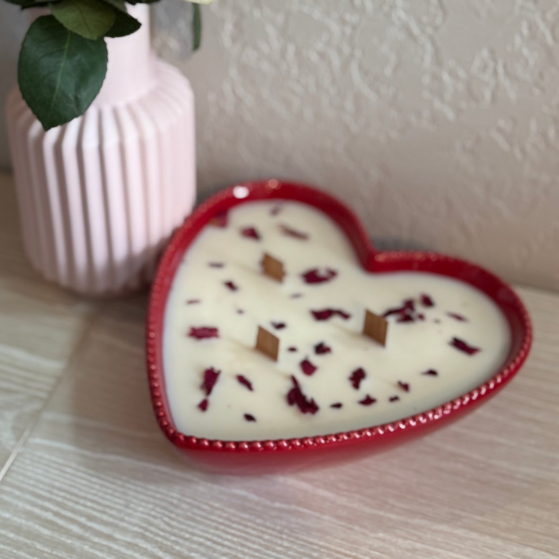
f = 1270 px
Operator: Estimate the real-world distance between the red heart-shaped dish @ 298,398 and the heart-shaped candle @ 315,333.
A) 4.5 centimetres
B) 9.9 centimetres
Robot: A
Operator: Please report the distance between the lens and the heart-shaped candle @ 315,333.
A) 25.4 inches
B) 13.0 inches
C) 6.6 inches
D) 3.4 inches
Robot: A
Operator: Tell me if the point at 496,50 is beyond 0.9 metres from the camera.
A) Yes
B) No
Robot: B
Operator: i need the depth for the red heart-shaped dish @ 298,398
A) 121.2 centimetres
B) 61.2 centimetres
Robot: B
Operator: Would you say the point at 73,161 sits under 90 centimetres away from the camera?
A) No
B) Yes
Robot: B
